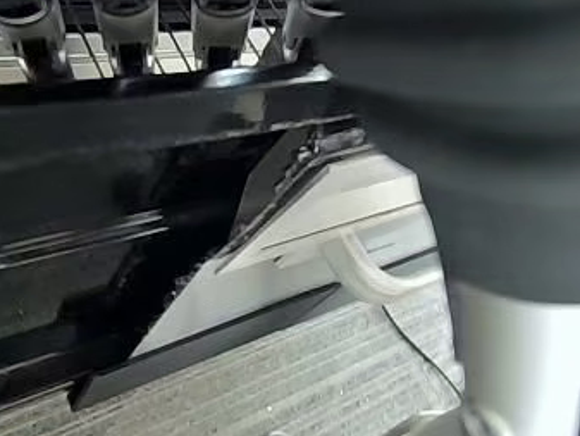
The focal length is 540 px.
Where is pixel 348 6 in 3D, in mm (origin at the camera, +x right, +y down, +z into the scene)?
(7, -26, 69)

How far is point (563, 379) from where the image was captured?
11.5cm

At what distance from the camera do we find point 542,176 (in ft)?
0.223

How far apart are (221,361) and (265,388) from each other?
0.253ft

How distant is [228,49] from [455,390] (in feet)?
2.964

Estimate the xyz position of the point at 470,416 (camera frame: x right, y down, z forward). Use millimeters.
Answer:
(44, 49, 138)

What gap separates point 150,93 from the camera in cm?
10.4

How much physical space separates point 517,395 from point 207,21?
0.113 m

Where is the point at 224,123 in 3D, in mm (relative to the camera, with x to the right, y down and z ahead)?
(-14, -20, 116)

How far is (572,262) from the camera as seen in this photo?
0.080 metres

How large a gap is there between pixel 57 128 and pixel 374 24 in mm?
58

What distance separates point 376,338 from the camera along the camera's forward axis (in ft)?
2.993

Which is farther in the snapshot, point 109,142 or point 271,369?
point 271,369

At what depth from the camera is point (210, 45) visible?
147 millimetres

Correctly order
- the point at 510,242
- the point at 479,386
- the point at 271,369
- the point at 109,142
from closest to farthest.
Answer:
the point at 510,242 → the point at 109,142 → the point at 479,386 → the point at 271,369

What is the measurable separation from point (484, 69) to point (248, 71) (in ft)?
0.213

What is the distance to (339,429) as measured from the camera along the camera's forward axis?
796 mm

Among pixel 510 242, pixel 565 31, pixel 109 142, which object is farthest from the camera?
pixel 109 142

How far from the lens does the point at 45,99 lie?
0.089m

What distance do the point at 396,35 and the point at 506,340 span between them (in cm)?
6.5

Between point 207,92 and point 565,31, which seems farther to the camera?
point 207,92

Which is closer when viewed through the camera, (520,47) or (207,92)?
(520,47)

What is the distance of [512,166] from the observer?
0.226 ft
